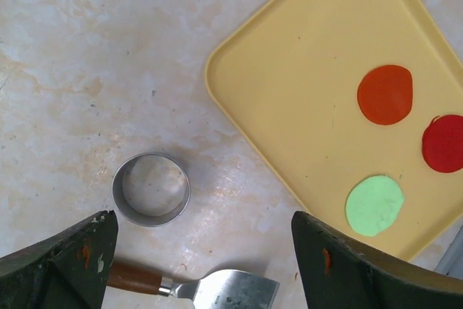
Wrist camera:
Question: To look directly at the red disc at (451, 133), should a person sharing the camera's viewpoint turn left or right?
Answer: Right.

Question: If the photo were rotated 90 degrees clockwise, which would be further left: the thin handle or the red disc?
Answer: The thin handle.

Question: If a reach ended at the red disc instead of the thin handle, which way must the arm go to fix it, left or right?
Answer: Left.

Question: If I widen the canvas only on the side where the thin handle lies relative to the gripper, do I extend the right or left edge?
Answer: Left.

